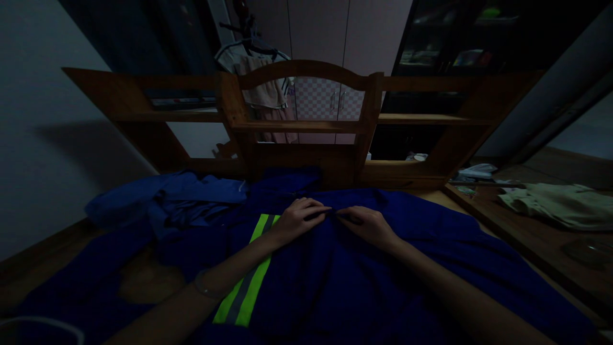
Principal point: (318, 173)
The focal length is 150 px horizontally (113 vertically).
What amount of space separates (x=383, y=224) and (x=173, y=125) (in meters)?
1.08

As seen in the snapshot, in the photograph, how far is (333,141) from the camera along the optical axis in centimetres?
170.2

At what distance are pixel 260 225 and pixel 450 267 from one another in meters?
0.36

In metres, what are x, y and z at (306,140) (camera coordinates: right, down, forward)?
(-0.138, -0.509, 1.729)

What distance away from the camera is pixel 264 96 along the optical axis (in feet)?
3.56

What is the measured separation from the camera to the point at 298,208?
29.0cm

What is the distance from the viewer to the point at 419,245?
28.9 cm

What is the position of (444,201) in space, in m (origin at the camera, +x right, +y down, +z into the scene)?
(0.394, 0.118, 0.461)

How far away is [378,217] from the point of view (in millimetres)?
273

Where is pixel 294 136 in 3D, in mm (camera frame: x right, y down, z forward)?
(-242, -492, 1523)

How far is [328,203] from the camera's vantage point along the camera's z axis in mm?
369

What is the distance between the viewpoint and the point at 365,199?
39.5 cm

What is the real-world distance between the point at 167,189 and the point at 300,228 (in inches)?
13.65

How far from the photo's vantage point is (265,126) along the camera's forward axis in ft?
1.29

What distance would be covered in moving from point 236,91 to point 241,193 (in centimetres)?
36.1

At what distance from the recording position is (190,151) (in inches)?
34.24
